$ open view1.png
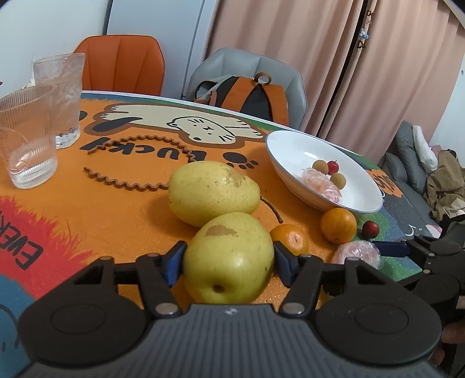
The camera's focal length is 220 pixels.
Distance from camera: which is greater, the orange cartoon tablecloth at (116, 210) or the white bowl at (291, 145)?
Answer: white bowl
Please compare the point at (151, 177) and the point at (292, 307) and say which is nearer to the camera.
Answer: point at (292, 307)
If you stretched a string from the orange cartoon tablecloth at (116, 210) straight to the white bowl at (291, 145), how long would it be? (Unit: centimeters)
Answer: 28.9
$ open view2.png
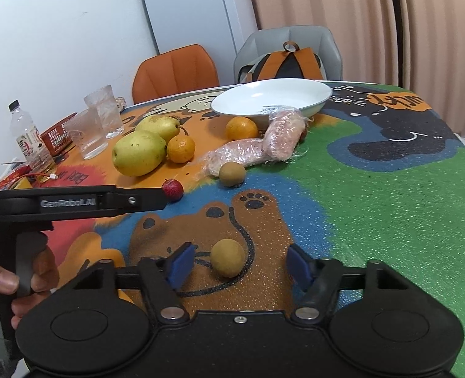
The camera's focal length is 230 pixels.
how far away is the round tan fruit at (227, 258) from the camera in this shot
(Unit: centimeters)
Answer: 15.7
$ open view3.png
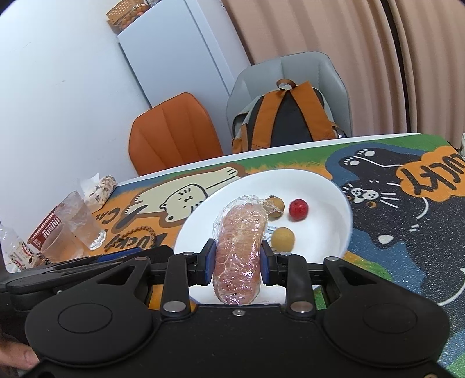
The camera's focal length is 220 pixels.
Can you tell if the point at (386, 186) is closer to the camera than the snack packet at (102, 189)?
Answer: Yes
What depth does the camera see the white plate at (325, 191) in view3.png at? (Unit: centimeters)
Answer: 24.2
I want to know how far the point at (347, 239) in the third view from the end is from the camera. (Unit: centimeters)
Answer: 21.1
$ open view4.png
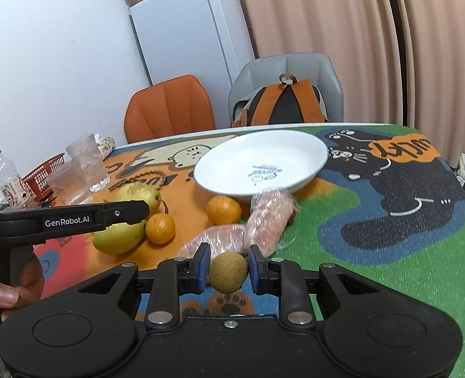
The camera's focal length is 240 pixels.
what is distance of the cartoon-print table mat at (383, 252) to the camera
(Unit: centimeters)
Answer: 20.4
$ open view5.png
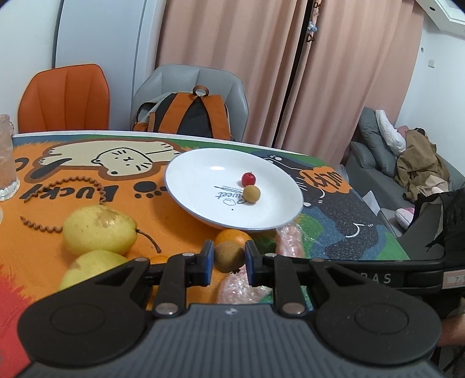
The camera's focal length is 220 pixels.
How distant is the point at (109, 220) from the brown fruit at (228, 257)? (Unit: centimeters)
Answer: 12.1
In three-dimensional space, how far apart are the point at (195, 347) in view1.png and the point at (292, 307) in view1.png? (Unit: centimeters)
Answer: 3.3
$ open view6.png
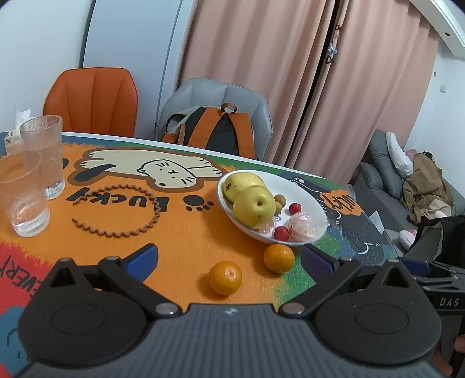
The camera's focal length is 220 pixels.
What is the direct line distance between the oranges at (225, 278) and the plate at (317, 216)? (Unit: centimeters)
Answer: 23.5
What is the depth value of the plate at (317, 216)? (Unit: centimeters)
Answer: 38.3
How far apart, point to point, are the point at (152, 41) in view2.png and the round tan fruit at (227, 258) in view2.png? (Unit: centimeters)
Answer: 148.9
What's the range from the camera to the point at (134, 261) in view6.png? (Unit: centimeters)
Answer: 10.1
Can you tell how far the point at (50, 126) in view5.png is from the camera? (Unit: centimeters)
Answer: 71.8
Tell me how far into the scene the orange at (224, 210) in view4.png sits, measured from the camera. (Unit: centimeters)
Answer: 27.8
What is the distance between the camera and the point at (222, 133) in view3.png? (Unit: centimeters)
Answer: 111.2
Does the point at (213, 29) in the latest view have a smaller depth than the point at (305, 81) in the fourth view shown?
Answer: No
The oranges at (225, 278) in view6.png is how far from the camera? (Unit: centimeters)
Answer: 22.6
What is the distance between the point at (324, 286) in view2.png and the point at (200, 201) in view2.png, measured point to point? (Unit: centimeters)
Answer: 18.6
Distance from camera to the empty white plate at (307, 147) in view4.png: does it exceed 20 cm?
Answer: Yes
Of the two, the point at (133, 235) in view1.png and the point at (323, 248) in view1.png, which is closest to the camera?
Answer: point at (133, 235) in view1.png
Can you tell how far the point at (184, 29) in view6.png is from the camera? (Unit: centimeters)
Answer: 82.9
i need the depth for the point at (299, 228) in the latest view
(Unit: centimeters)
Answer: 32.2
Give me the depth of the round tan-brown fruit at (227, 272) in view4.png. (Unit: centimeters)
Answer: 11.7
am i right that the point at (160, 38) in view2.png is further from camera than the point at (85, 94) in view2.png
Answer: Yes
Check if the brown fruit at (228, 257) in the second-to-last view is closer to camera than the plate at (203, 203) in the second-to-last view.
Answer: Yes
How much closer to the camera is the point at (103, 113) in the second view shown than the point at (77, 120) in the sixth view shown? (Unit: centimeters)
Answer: 34.4
